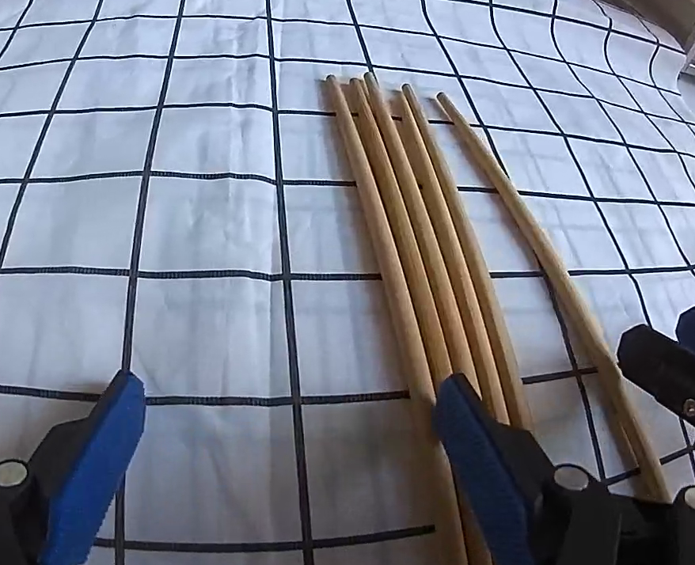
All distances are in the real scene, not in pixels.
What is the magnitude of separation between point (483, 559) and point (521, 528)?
0.167 feet

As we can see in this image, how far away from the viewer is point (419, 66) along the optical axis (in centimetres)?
22.5

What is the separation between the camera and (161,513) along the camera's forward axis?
103 mm

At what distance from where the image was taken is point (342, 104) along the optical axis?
18.9 cm

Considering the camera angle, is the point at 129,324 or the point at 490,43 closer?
the point at 129,324

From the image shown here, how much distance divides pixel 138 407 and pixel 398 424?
0.225 feet

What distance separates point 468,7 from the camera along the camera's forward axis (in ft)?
0.862

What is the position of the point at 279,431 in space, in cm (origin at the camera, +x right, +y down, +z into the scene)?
(-1.7, 3.9, 12.2)

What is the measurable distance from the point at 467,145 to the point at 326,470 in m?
0.144

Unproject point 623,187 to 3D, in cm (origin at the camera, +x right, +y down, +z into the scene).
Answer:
(13.9, -4.5, 21.0)

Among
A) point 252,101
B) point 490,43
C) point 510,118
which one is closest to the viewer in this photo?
point 252,101

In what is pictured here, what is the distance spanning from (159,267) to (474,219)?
0.112 metres

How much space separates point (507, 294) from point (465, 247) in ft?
0.073

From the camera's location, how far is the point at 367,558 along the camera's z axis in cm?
10.9

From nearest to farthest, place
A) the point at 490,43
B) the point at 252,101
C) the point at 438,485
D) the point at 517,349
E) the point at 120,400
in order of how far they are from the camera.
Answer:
the point at 120,400 → the point at 438,485 → the point at 517,349 → the point at 252,101 → the point at 490,43

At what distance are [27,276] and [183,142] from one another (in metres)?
0.075

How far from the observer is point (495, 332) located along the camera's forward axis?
0.478 feet

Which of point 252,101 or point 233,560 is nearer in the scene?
point 233,560

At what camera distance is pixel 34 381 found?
111mm

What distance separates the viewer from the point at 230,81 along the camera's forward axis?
0.190 metres

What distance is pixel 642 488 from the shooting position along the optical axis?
0.131 meters

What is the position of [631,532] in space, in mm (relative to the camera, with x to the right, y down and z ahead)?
(51, 44, 67)

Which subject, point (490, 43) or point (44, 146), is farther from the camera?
point (490, 43)
